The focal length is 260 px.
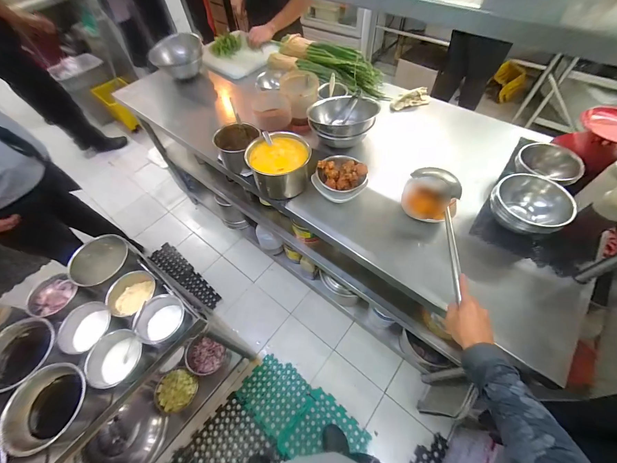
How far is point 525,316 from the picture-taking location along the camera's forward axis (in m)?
0.62

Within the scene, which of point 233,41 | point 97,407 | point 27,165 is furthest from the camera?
point 233,41

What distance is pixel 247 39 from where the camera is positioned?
1.38 m

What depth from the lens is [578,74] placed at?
5.950ft

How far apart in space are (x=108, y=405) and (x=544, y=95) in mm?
3014

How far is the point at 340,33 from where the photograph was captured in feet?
7.67

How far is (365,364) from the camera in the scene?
1305 millimetres

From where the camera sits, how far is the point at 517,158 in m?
0.78

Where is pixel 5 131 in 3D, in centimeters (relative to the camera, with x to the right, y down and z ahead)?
(-97.4, -32.3, 83.4)

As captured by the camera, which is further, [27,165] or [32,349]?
[27,165]

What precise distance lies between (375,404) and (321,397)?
0.829 ft

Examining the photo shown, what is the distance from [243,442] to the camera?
45.79 inches

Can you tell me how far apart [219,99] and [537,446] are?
5.140 feet

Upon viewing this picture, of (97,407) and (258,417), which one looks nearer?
(97,407)

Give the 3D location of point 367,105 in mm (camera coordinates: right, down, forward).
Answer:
(206, -443, 918)

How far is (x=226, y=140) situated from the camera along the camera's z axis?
89.0cm

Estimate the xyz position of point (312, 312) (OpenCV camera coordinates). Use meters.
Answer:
(0.023, 0.443, 1.432)

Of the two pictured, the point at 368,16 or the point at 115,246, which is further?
the point at 368,16

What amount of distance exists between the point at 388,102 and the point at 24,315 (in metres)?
1.34

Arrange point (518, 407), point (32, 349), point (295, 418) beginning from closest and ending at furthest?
point (518, 407) < point (32, 349) < point (295, 418)

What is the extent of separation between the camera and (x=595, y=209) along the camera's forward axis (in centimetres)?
64.2

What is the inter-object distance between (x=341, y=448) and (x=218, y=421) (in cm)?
56.7

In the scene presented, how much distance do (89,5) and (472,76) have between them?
269.4 centimetres
